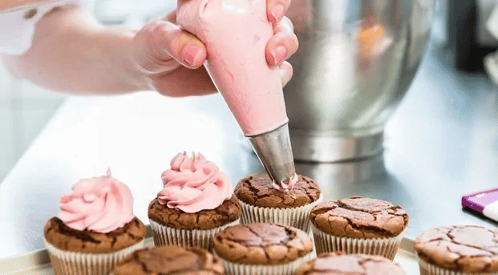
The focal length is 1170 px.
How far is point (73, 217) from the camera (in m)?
0.817
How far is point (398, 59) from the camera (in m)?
1.022
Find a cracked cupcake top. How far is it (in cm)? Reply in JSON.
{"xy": [93, 237], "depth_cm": 81.9}
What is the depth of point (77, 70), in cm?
103.8
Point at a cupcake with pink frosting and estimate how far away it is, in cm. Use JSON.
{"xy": [192, 204], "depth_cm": 86.6}
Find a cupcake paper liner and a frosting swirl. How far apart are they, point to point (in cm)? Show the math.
Cupcake paper liner: at (356, 244), depth ~ 85.5 cm
Frosting swirl: at (194, 184), depth ~ 87.1 cm
Offset in the image plane ~ 12.7 cm
Depth offset = 87.1 - 85.5 = 1.6 cm
Straight-line distance = sqrt(offset in the image plane**2 + depth offset**2) = sqrt(12.7**2 + 1.6**2) = 12.8 cm
